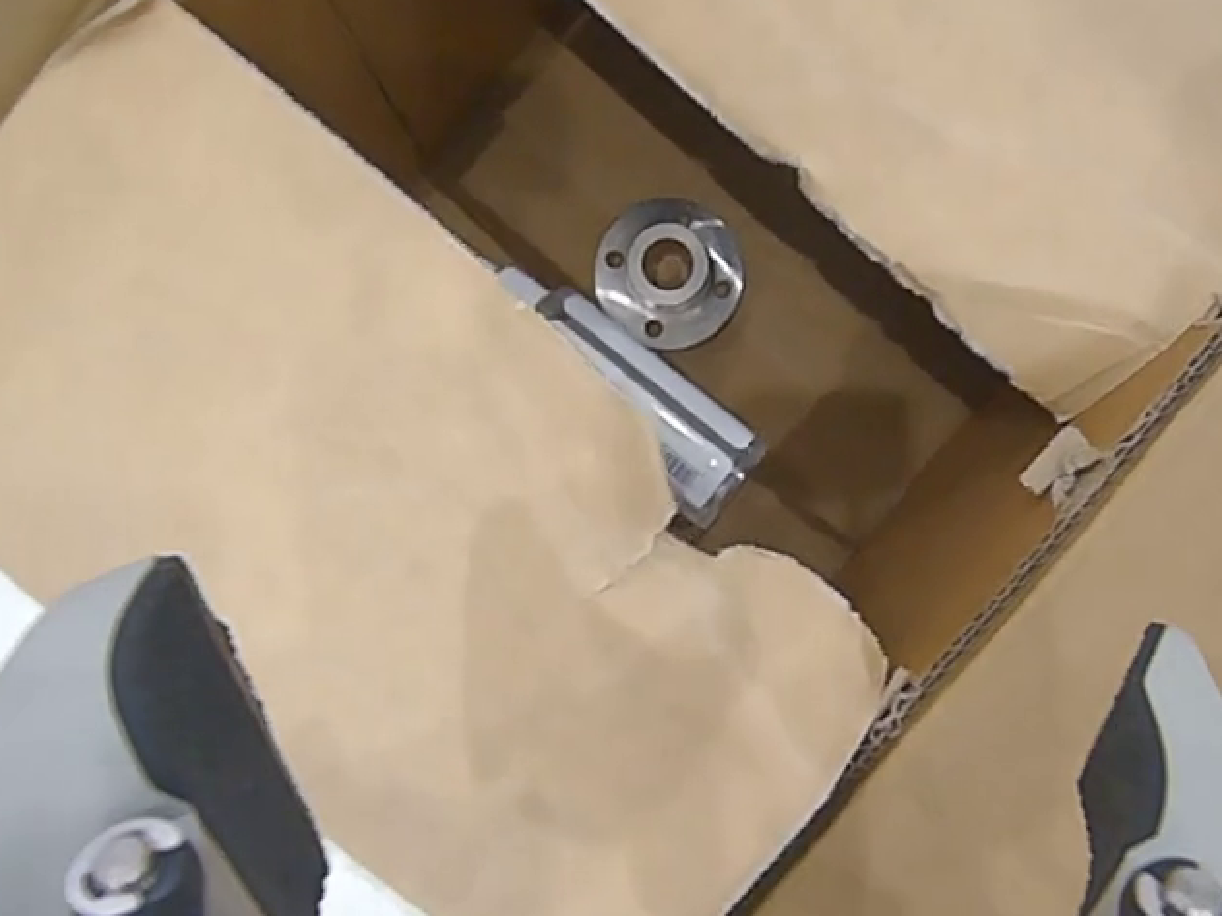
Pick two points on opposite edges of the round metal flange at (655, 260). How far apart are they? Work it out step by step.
Actual span: about 5.9 cm
Endpoints: (610, 227), (733, 319)
Span in pixels = sqrt((733 - 610)^2 + (319 - 227)^2) = 154 px
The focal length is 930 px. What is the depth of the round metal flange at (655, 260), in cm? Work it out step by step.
Depth = focal length * actual span / span in pixels = 930 * 5.9 / 154 = 35.6 cm
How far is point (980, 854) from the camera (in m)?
0.199
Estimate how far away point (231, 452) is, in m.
0.193
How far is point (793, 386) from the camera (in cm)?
35.9
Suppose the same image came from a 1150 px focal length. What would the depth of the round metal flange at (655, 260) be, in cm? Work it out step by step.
Depth = focal length * actual span / span in pixels = 1150 * 5.9 / 154 = 44.1 cm
